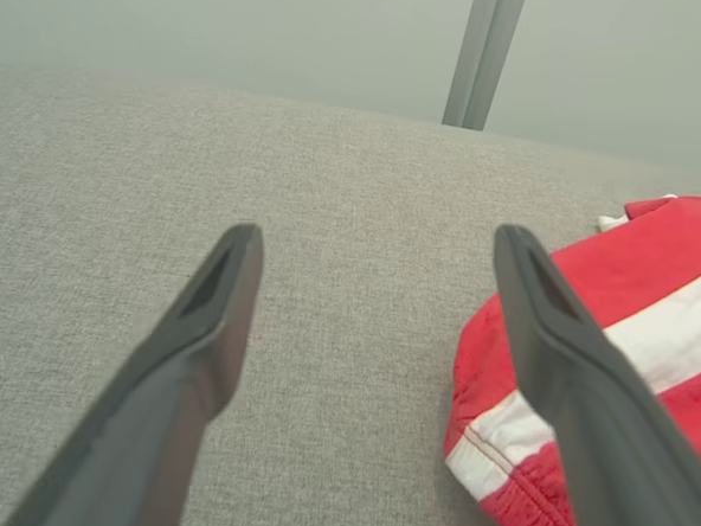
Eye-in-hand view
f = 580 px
Judging by eye, the spot at pixel (303, 312) is 28.1 cm from the camera.
Judging by eye, the spot at pixel (409, 129) is 48.8 cm from the camera.
Judging by eye, the spot at pixel (97, 366) is 24.1 cm from the camera.
